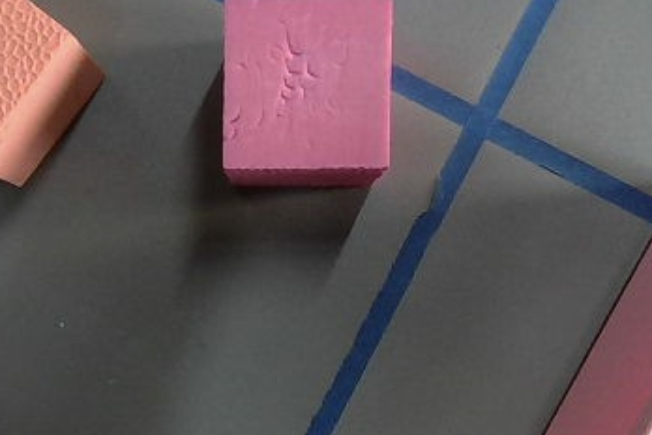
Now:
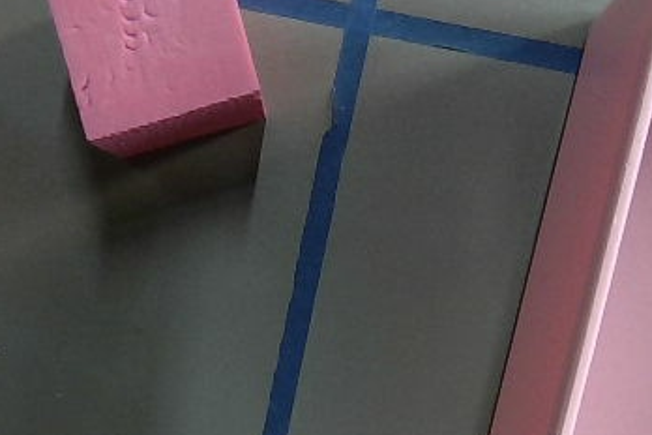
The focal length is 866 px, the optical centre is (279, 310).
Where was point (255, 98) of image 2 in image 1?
[380, 172]
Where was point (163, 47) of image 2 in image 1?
[314, 105]
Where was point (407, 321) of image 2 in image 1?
[447, 403]
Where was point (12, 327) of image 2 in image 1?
[86, 308]
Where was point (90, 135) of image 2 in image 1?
[227, 164]
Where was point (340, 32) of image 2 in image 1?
[458, 129]
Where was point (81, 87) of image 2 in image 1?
[231, 119]
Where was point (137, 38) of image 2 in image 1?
[294, 91]
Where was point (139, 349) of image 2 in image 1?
[197, 361]
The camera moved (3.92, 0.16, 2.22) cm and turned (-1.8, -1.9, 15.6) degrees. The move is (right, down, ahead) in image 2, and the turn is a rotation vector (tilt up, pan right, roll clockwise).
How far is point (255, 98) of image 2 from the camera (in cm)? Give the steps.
Same point in image 1: (380, 172)
Lens distortion: small
Without the rotation = (380, 172) rotated by (1.8, 1.9, -15.6) degrees = (365, 117)
Shift in x = 365 − 255 = 110 px
Pixels from centre = 365 − 279 = 86 px
Depth = (focal length × move right − pixels from centre × move ahead) / shift = (866 × 3.92 − 86 × 2.22) / 110 = (3394.72 − 190.92) / 110 = 3203.8 / 110 = 29.1 cm
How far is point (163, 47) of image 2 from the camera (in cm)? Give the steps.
Same point in image 1: (314, 105)
Lens distortion: small
Without the rotation = (314, 105) rotated by (1.8, 1.9, -15.6) degrees = (282, 70)
Shift in x = 282 − 163 = 119 px
Pixels from centre = 282 − 279 = 3 px
Depth = (focal length × move right − pixels from centre × move ahead) / shift = (866 × 3.92 − 3 × 2.22) / 119 = (3394.72 − 6.66) / 119 = 3388.06 / 119 = 28.5 cm
